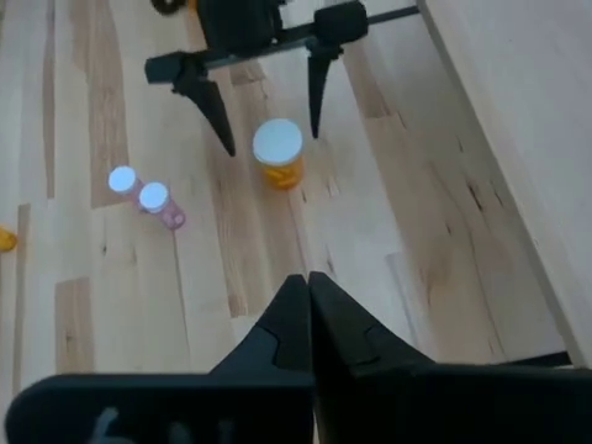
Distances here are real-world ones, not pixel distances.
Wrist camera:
(1) Judging from the image, how far is the spot at pixel x=237, y=363 from the spot at pixel x=181, y=33? Spell it out.
Solution: fifty-three centimetres
(2) Checking: how far is the spot at pixel x=406, y=329 from my camera right now? Spell it out.
Solution: thirty-six centimetres
(3) Is the spot at pixel x=264, y=334 nearer to the camera than the spot at pixel x=366, y=42, or the other way round?
Solution: the spot at pixel x=264, y=334
